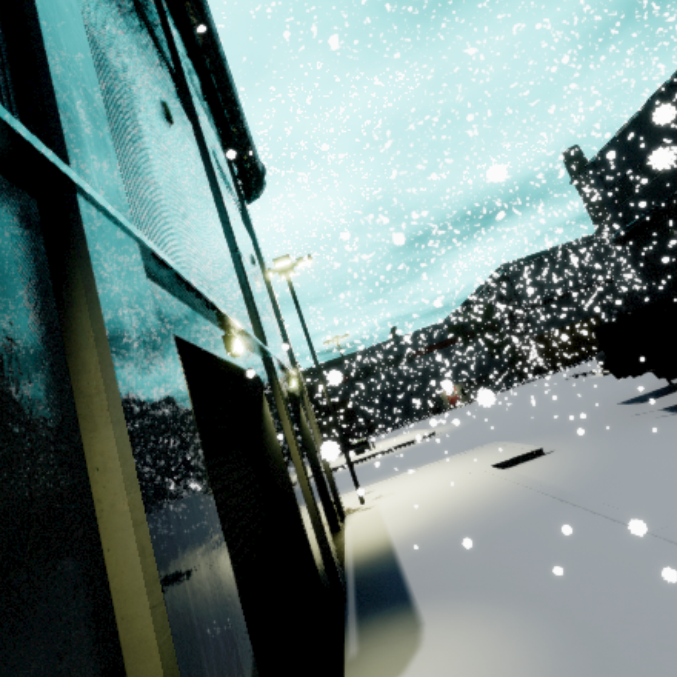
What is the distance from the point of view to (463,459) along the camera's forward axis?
70.8 feet

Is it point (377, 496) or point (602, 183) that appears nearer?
point (377, 496)

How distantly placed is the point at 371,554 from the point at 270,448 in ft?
15.8

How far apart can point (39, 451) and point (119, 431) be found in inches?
16.8

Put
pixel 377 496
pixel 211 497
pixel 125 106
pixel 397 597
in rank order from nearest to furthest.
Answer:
1. pixel 211 497
2. pixel 125 106
3. pixel 397 597
4. pixel 377 496

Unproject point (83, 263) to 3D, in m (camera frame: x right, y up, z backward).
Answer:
(-1.42, 0.42, -2.65)

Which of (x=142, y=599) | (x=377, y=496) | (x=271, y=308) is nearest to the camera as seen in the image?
(x=142, y=599)

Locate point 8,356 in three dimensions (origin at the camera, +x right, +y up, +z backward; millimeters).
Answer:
(-1423, -67, -2083)

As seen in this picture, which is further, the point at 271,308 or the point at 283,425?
the point at 271,308

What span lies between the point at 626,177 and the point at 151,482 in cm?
4012

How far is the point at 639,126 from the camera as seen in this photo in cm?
3130

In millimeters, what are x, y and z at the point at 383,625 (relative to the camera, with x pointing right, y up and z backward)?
(681, -4405, -8339)

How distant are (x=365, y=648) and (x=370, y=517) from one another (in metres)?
8.88

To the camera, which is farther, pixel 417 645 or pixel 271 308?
pixel 271 308

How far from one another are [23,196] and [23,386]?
3.73ft

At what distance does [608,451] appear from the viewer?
15577 mm

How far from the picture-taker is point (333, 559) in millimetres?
10063

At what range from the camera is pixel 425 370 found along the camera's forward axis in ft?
222

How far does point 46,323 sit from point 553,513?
10837mm

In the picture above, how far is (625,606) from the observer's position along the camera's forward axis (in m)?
6.50

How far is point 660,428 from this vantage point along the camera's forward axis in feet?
53.0

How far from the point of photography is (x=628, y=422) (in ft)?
61.7

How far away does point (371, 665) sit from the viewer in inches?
284
